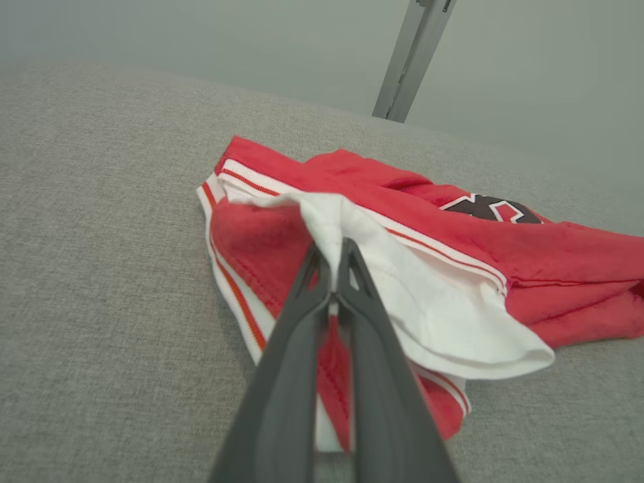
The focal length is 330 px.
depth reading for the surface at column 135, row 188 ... 20.3 cm
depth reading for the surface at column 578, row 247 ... 20.7 cm
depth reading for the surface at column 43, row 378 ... 12.6 cm
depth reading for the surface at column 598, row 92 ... 66.0 cm
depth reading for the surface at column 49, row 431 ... 11.6 cm
